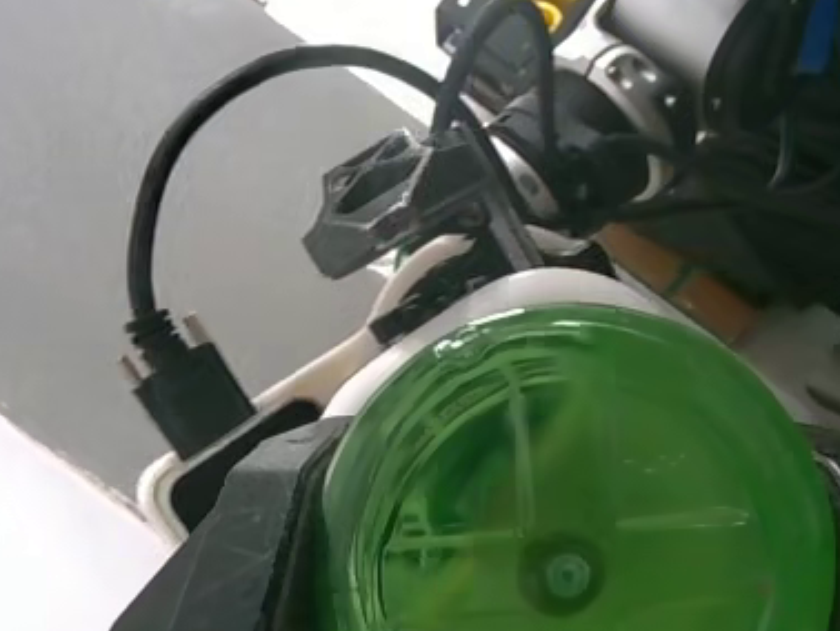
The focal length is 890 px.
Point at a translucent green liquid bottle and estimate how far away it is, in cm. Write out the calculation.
Pixel: (578, 585)
Edges: (325, 567), (832, 567)
Apparent size = 832 − 325 = 507 px
Real size ≈ 4.2 cm
Depth = focal length × real size / apparent size = 890 × 4.2 / 507 = 7.4 cm
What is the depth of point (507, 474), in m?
0.08
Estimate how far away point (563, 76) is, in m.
0.30
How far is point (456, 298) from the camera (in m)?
0.20
